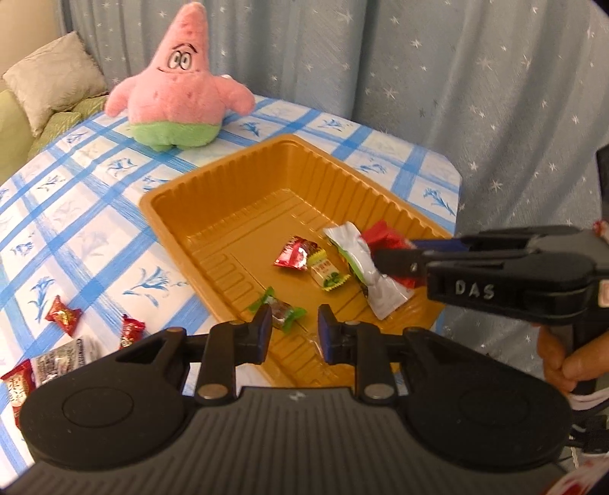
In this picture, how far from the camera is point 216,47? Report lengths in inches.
~24.6 inches
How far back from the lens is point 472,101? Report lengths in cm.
~44.1 centimetres
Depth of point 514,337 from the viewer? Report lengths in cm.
~72.6 centimetres
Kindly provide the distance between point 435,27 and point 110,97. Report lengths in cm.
~61.9 centimetres
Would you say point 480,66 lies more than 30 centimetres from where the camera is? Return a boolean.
true
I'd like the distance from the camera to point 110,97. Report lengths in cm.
~35.3 centimetres
